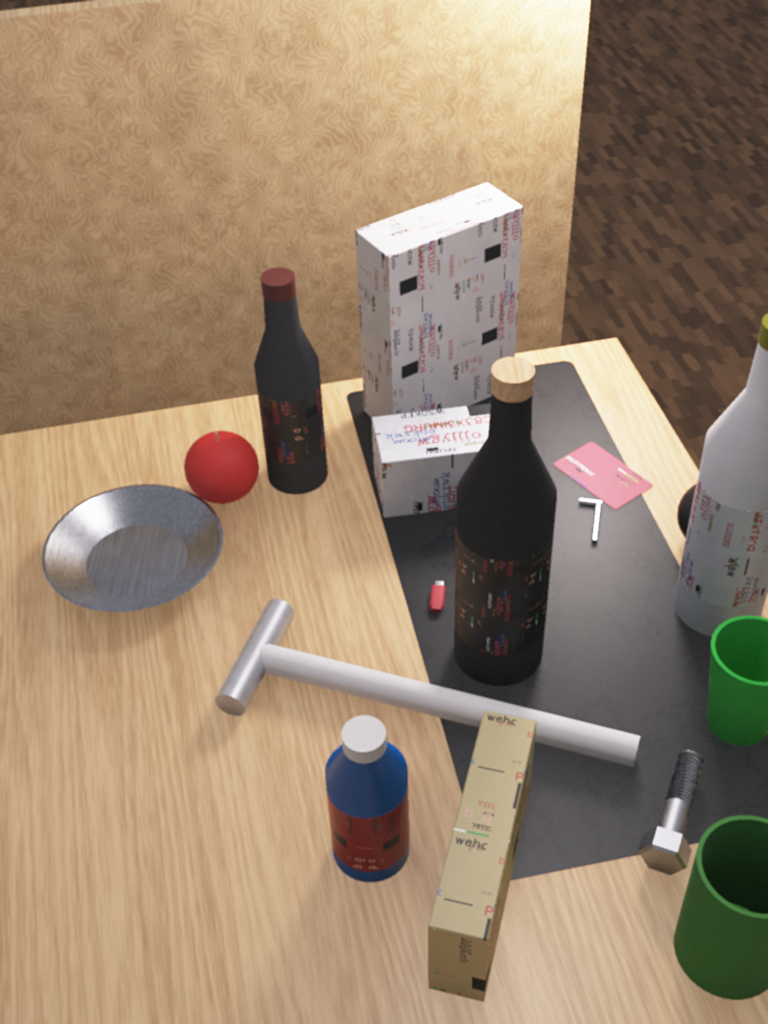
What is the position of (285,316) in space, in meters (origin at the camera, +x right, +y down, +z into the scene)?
(-0.087, -0.172, 1.089)

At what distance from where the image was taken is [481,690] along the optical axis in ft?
3.387

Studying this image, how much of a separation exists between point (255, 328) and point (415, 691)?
2.151 feet

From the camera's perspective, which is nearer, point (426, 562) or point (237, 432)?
point (426, 562)

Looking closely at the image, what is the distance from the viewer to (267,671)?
103.8cm

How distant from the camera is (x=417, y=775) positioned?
0.974 meters

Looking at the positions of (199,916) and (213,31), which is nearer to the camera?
(199,916)

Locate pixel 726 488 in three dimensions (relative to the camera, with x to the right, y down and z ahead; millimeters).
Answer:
(265, -18, 958)

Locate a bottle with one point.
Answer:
(368, 802)

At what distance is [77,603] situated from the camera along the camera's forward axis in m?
1.086

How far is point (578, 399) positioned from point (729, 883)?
58.5 cm

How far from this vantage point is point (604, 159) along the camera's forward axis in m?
3.281

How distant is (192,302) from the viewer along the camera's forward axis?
1.468 metres

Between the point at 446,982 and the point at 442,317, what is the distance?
0.629 meters

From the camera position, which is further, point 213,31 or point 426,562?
point 213,31

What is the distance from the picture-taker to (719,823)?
2.653ft

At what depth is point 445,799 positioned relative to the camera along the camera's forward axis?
3.139 feet

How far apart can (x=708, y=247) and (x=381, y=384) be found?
1946mm

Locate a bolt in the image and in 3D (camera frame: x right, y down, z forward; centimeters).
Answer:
(670, 829), at (20.9, 23.2, 90.3)
